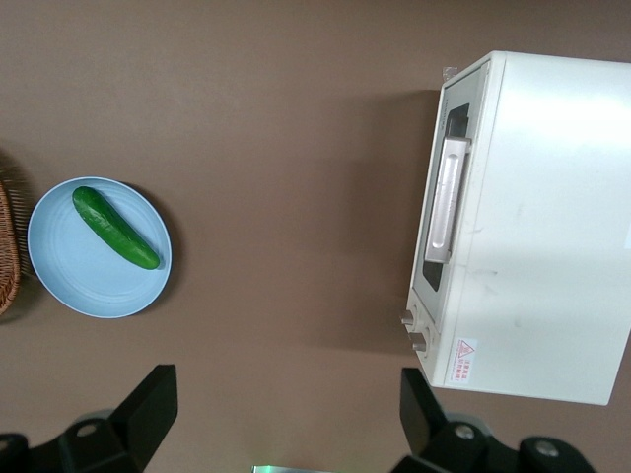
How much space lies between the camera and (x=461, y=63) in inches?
21.60

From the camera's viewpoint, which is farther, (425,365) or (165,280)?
(165,280)

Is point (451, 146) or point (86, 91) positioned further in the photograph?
point (86, 91)

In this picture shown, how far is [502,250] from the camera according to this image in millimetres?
389

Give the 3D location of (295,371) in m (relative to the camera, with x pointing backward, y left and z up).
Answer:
(-0.650, 0.042, -0.232)

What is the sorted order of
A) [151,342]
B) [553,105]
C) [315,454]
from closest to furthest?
[553,105] < [151,342] < [315,454]

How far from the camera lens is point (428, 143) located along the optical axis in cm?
57.0

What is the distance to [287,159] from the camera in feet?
1.895

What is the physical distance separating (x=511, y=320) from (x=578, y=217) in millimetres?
126

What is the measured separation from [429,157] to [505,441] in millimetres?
524

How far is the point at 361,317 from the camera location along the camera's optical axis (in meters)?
0.629

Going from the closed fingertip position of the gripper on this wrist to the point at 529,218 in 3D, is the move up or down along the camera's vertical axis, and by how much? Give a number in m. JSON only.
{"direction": "up", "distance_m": 0.072}

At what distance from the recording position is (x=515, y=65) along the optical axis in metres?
0.354

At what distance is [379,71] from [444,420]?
538 mm

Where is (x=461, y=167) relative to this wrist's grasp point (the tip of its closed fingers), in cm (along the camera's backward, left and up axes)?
(-23.4, -15.5, 12.5)

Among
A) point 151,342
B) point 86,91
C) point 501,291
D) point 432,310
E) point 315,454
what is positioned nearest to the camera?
point 501,291

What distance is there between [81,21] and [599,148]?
0.678 meters

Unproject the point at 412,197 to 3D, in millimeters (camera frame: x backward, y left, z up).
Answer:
(-587, -143, 61)

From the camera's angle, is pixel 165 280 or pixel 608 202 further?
pixel 165 280

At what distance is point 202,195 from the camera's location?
589mm

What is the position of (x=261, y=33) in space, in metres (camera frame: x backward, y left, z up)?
(-0.543, 0.084, 0.292)

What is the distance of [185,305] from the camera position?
62.8cm

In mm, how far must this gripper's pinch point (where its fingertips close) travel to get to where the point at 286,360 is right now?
518

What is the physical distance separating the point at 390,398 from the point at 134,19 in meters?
0.721

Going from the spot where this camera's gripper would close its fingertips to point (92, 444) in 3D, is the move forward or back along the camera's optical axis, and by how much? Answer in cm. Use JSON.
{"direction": "back", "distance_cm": 6.6}

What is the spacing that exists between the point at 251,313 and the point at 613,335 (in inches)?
19.08

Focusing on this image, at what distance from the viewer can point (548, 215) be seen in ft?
1.246
